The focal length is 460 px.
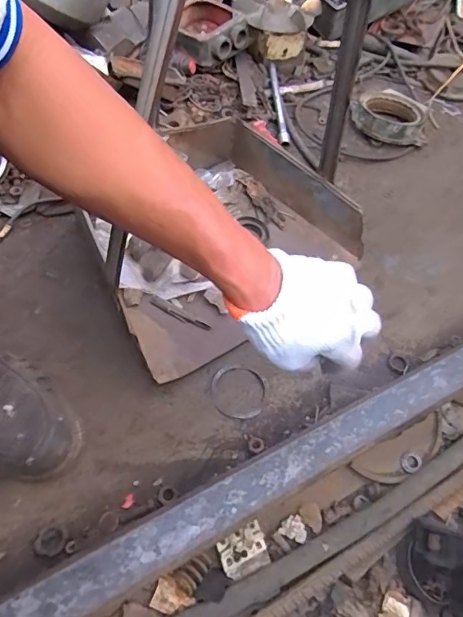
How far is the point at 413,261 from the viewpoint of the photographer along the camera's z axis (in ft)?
2.309

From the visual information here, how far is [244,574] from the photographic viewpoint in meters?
0.448

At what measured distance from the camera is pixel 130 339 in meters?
0.588

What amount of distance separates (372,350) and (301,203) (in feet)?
0.863

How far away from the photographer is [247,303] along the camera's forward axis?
0.355 metres

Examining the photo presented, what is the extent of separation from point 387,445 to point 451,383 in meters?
0.098

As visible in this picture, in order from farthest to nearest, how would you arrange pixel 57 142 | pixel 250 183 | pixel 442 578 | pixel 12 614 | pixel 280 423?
pixel 250 183 → pixel 280 423 → pixel 442 578 → pixel 12 614 → pixel 57 142

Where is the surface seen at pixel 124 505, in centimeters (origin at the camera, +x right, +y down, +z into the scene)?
(-10.6, 19.7, 48.8)

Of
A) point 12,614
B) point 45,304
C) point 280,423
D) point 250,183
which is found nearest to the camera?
point 12,614

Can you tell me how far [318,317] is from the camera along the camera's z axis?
0.369 m

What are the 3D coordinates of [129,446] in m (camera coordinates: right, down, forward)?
(-0.111, 0.150, 0.524)

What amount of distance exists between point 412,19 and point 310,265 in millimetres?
1048

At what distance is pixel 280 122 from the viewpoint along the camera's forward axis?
0.856 m

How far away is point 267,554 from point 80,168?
0.384 metres

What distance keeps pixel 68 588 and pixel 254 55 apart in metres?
0.993

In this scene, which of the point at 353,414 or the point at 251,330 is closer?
the point at 251,330

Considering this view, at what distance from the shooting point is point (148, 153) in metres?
0.327

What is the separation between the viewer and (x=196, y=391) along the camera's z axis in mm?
562

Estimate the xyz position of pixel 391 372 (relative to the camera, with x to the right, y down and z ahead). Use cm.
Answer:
(20.7, 8.2, 59.0)

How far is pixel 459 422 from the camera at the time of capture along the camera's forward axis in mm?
543

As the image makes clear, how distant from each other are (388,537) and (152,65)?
485mm

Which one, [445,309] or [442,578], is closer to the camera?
[442,578]

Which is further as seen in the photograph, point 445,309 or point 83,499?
point 445,309
